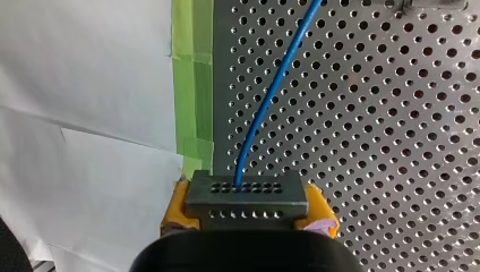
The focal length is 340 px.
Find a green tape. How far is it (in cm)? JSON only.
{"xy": [194, 68], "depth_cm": 39.4}
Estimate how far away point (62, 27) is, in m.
0.438
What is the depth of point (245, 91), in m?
0.383
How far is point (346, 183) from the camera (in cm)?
38.0
